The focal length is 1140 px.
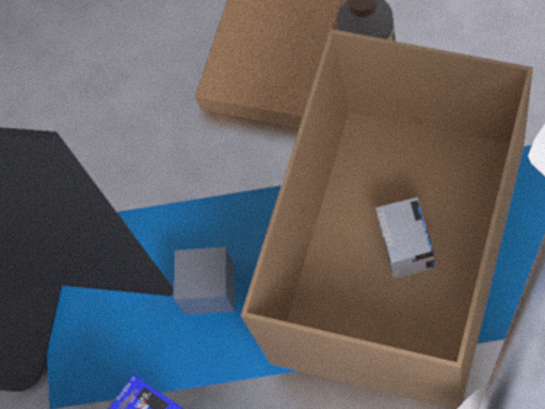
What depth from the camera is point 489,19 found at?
1.292m

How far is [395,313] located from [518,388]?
35.0cm

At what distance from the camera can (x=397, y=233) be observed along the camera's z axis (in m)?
1.151

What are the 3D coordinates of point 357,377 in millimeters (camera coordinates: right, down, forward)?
(83, 170, 1118)

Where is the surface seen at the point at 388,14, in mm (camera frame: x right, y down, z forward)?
(122, -200, 1204)

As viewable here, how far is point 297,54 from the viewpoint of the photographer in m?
1.274

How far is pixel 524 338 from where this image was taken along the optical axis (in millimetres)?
758

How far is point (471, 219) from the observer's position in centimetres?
119.8

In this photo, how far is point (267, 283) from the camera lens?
1.074m

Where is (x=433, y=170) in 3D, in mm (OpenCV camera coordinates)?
(174, -37, 1227)

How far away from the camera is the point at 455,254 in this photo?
46.71 inches

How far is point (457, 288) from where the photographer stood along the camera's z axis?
1172 millimetres

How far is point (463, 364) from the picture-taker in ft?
3.267
